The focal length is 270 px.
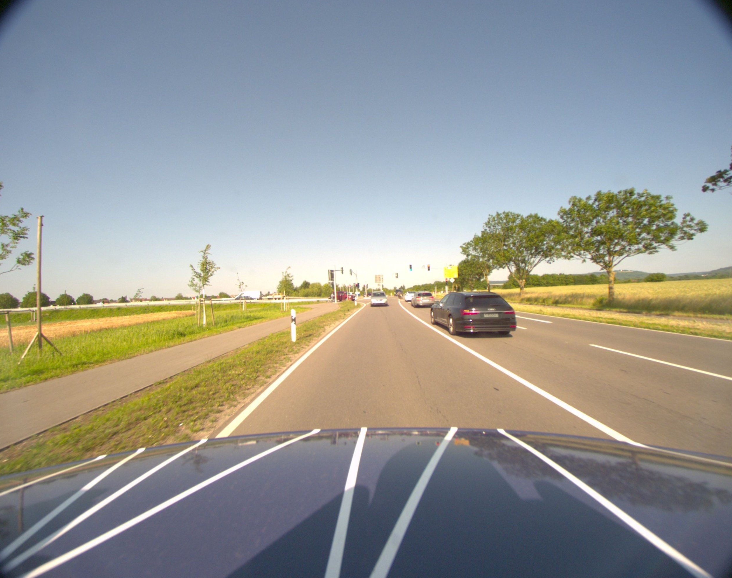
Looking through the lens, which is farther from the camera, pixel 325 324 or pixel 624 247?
pixel 624 247

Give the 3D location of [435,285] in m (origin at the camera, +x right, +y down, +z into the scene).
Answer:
(17.67, -0.75, 68.41)

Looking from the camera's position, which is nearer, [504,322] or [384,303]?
[504,322]

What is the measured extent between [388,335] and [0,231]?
51.5 ft

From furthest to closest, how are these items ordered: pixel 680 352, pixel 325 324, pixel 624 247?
pixel 624 247 → pixel 325 324 → pixel 680 352

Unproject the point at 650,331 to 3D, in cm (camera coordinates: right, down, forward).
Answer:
(1018, 155, 960)

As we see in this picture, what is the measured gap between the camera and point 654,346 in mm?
7300

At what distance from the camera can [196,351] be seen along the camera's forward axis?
9.17 m

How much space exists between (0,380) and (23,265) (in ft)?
22.6

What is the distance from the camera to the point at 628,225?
19187mm

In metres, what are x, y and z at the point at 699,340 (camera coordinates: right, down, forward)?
(9.92, 1.54, 7.98)

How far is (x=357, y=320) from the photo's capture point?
51.4 feet

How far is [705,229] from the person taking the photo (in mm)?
18053

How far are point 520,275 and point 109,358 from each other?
134ft

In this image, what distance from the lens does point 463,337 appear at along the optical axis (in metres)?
7.80

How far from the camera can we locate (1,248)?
409 inches

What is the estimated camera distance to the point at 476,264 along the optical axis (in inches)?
2138

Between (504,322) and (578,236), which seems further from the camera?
(578,236)

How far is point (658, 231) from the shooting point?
1936 centimetres

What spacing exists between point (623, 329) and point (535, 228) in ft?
85.7

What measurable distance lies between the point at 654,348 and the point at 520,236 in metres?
29.8

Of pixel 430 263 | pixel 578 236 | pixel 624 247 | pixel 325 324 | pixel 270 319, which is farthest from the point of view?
pixel 430 263

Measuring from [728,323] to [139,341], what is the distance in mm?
26001
